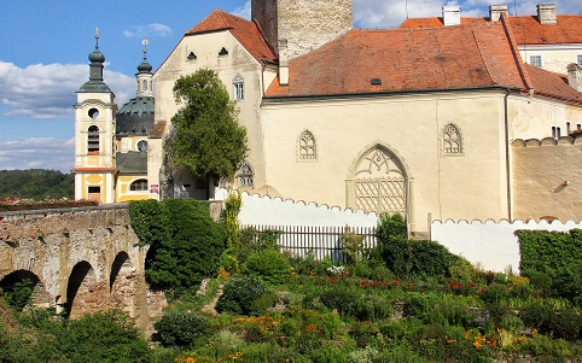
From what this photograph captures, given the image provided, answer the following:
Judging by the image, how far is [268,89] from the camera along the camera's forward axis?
32932 millimetres

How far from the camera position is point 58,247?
1784 centimetres

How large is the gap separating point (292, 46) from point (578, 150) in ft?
46.9

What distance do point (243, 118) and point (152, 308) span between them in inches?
452

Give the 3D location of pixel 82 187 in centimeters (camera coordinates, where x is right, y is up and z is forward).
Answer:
(-1268, -37, 4306)

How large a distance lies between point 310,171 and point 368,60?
5.78 metres

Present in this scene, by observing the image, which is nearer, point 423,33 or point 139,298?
point 139,298

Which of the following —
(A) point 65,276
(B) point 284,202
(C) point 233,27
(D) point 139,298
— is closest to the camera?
(A) point 65,276

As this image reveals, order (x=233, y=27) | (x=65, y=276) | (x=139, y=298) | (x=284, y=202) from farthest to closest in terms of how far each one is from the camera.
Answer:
(x=233, y=27), (x=284, y=202), (x=139, y=298), (x=65, y=276)

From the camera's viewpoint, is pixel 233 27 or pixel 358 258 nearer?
pixel 358 258

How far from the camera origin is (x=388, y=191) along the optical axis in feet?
102

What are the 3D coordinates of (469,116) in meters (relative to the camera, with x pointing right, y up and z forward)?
(7.22, 2.67, 29.53)

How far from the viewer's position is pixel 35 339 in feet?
48.4

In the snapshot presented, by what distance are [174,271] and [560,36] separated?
1392 inches

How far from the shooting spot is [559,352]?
18740mm

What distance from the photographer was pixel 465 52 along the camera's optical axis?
103 feet

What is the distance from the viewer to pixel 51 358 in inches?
563

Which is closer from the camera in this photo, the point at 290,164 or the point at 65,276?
the point at 65,276

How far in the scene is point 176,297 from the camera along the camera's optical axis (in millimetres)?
24784

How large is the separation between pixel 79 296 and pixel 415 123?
16114 mm

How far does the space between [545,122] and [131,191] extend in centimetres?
2525

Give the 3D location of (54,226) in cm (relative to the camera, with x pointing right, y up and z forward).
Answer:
(-586, -111, 1758)

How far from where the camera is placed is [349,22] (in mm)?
36866
